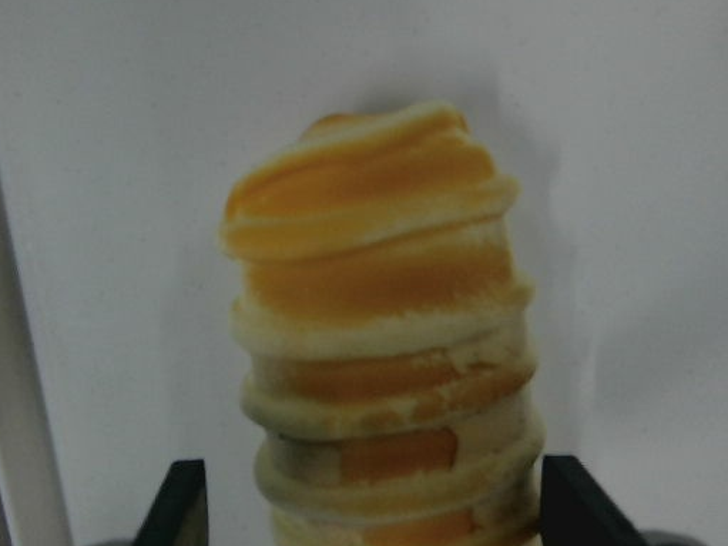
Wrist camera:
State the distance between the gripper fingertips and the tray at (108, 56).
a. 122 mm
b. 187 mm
a. 122 mm
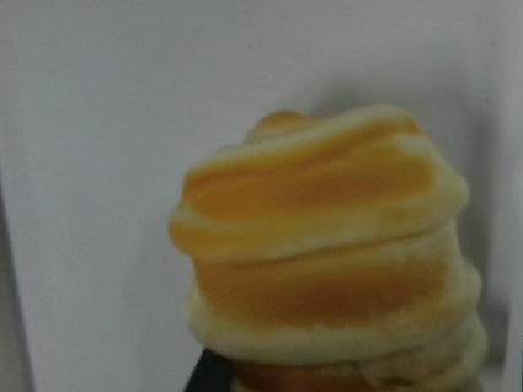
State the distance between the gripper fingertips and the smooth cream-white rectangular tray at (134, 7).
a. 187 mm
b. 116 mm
b. 116 mm
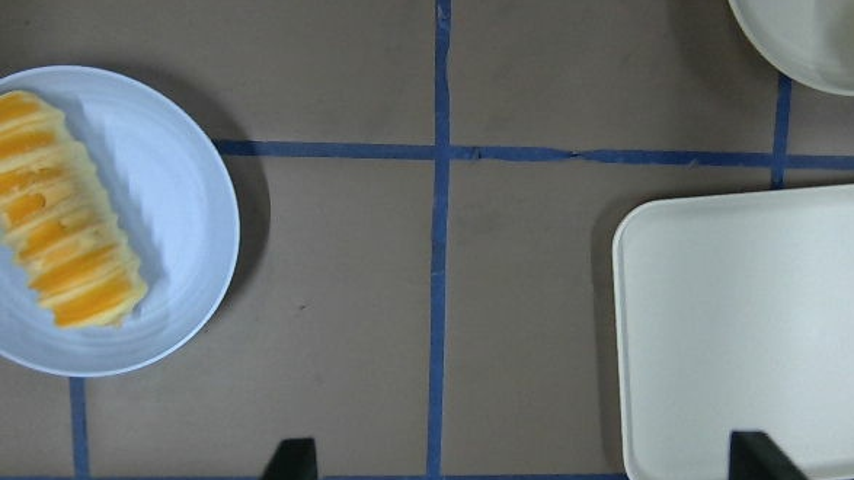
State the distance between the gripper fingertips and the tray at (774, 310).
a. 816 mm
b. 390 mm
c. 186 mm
b. 390 mm
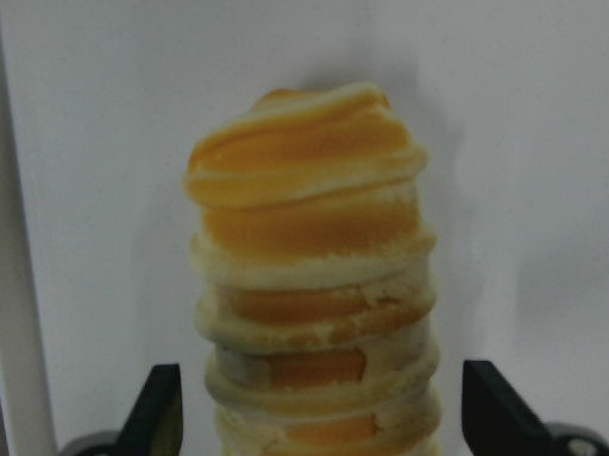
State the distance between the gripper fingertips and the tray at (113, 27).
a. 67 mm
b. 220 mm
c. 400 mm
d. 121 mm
d. 121 mm
